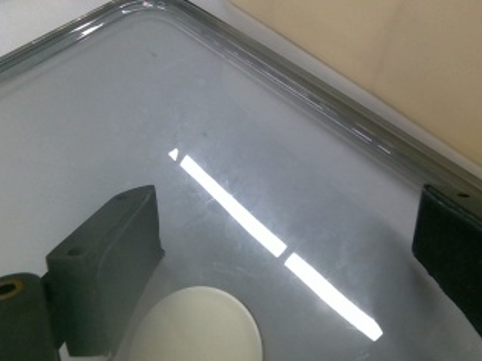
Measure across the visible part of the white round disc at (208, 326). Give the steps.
Real size ≈ 3.4 cm
Edges: (138, 326), (256, 326)
Size in the image = 256 - 138 = 118 px
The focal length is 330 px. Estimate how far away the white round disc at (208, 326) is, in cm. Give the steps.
Distance = focal length × real size / size in the image = 330 × 3.4 / 118 = 9.5 cm
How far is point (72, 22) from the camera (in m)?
0.17
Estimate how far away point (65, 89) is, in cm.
14.2
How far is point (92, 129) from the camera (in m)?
0.13
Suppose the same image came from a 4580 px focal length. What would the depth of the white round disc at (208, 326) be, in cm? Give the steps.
Distance = focal length × real size / size in the image = 4580 × 3.4 / 118 = 132.0 cm
